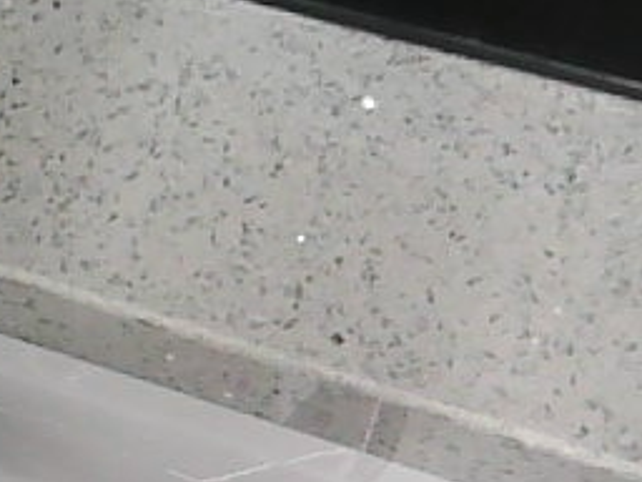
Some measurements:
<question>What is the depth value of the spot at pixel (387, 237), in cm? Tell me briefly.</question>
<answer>Its depth is about 27 cm.</answer>
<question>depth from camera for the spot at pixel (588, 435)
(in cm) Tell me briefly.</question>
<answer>Roughly 26 cm.</answer>
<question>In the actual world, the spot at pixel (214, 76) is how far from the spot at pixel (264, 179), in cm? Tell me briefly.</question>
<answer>Approximately 3 cm.</answer>
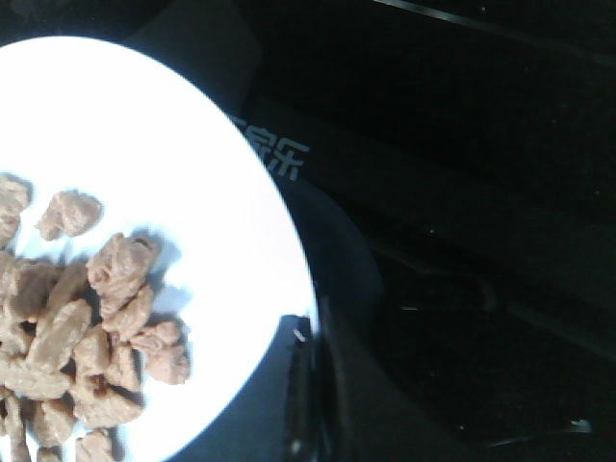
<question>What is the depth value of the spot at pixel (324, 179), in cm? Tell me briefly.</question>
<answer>Its depth is about 18 cm.</answer>
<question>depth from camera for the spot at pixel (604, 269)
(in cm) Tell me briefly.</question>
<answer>Roughly 15 cm.</answer>
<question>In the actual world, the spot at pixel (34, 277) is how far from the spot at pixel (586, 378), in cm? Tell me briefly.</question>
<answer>Approximately 17 cm.</answer>
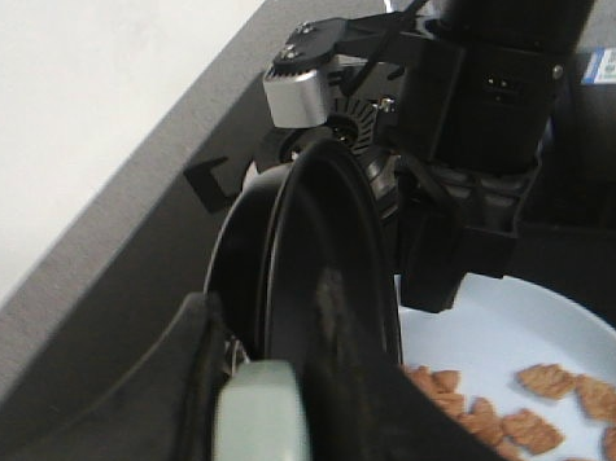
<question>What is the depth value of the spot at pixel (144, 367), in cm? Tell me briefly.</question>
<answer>Its depth is about 9 cm.</answer>
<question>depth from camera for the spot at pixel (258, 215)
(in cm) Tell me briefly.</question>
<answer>Roughly 16 cm.</answer>
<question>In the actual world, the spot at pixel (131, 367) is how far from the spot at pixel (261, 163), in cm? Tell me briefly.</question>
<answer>Approximately 21 cm.</answer>
